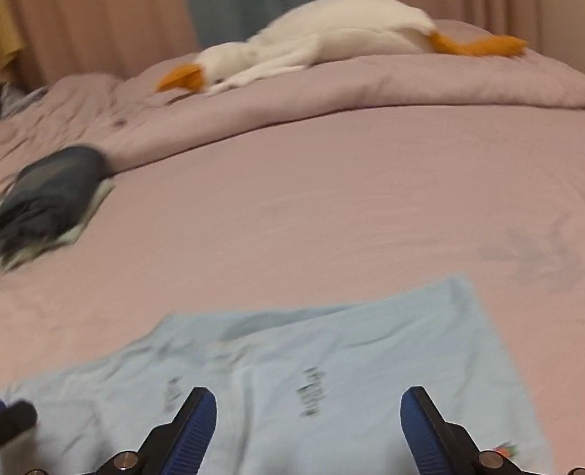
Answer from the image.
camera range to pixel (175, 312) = 0.312 m
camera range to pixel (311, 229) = 0.360 m
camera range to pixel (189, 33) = 1.226 m
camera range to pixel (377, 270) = 0.294 m
